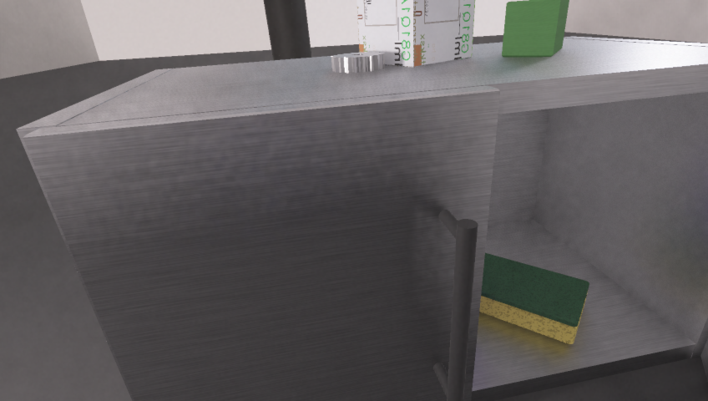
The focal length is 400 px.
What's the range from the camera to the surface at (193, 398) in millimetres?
The distance between the lens and the surface at (193, 398) is 264 mm.
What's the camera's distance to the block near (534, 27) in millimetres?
The z-distance from the camera to the block near (534, 27) is 323 mm.
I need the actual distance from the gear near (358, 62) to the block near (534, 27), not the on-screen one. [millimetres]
The straight-line distance between the gear near (358, 62) and the block near (534, 27) is 148 mm.
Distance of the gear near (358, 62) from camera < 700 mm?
yes
